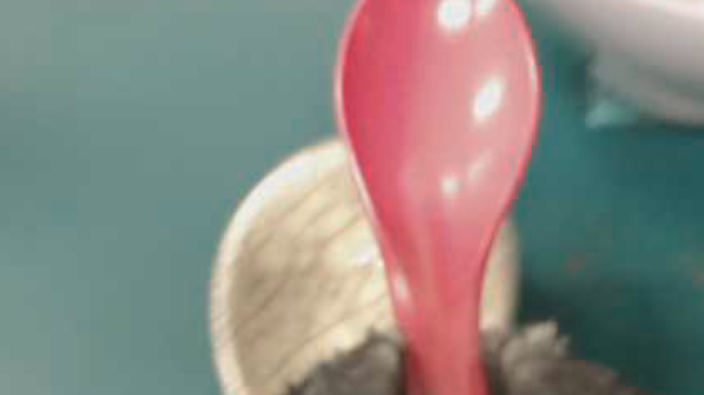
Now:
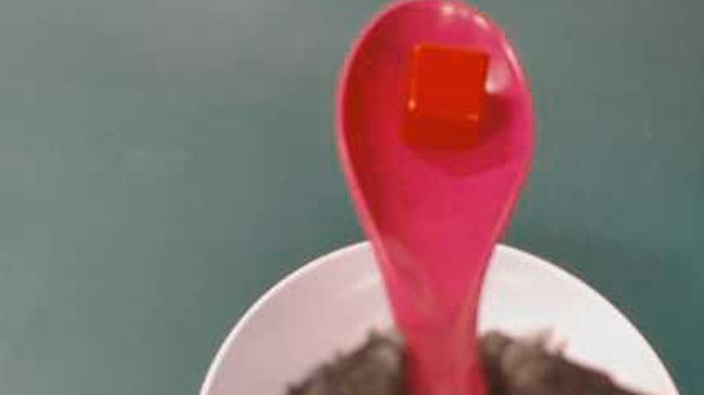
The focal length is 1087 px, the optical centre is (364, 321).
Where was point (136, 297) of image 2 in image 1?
out of view
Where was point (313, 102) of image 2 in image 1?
out of view
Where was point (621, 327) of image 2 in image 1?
out of view
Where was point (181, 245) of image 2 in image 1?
out of view
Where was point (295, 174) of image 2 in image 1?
out of view
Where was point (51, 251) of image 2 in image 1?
out of view
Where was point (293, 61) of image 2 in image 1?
out of view
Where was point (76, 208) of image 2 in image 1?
out of view
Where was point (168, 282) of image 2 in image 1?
out of view
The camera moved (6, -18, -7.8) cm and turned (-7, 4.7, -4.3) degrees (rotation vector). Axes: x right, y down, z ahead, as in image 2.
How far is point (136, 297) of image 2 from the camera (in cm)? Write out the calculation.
Same point in image 1: out of view, so can't triangulate
Depth ≈ 40.7 cm
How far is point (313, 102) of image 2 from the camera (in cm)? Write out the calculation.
Same point in image 1: out of view, so can't triangulate
Depth ≈ 45.5 cm
